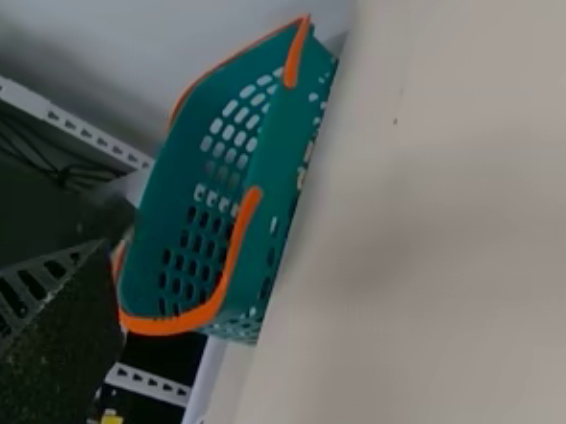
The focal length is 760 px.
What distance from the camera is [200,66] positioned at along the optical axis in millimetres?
1302

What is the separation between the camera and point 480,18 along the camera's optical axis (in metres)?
0.697

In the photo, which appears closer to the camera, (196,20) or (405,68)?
(405,68)

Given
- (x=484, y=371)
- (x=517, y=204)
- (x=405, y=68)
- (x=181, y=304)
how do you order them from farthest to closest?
(x=181, y=304) → (x=405, y=68) → (x=517, y=204) → (x=484, y=371)

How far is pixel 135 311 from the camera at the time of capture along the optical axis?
0.918 metres

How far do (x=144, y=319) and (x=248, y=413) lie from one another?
19.7cm

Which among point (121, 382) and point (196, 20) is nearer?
point (196, 20)

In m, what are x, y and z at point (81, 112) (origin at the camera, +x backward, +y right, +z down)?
(-1.587, -0.388, -0.193)

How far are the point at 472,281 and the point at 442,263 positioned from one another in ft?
0.136

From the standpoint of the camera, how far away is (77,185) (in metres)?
1.525

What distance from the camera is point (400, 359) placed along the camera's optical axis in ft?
1.914

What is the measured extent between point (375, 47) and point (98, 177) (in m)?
0.840

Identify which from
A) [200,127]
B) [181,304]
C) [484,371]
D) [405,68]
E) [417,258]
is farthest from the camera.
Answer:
[200,127]

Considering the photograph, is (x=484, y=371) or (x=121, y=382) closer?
(x=484, y=371)

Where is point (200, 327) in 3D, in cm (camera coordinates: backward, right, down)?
(-77.0, -8.0, 11.6)

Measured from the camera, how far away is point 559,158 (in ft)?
1.768

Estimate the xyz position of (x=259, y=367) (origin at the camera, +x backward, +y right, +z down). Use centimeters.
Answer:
(-73.5, -2.1, 15.1)

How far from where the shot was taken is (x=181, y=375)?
1.455m

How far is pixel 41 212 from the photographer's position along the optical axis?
4.559 ft

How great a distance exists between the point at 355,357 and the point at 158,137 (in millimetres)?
1053

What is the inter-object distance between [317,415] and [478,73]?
1.086 ft

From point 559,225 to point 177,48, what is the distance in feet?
2.903

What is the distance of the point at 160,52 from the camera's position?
129.7 centimetres
